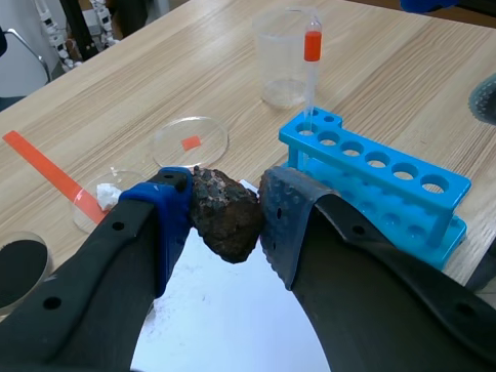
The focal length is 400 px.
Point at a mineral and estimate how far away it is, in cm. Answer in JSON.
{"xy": [225, 211], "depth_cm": 12.9}
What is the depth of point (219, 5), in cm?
72.9
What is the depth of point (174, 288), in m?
0.35
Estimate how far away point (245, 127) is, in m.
0.48
